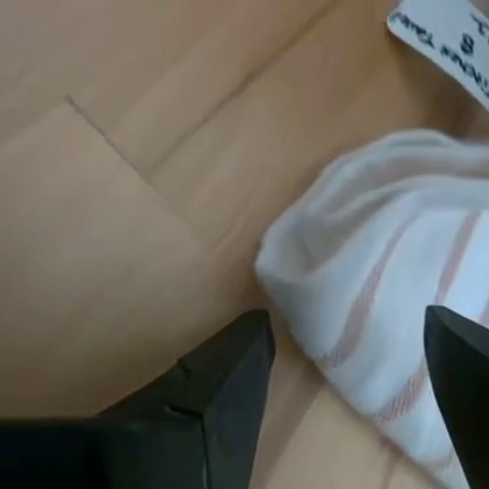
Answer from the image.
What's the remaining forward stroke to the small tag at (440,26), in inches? 3.0 inches
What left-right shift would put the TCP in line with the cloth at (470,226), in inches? right by 2.0 inches
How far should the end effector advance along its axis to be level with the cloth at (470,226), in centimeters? 5.5 centimeters
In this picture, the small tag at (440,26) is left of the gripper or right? right
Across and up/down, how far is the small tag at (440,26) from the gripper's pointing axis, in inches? right by 1.5 inches, up by 3.0 inches
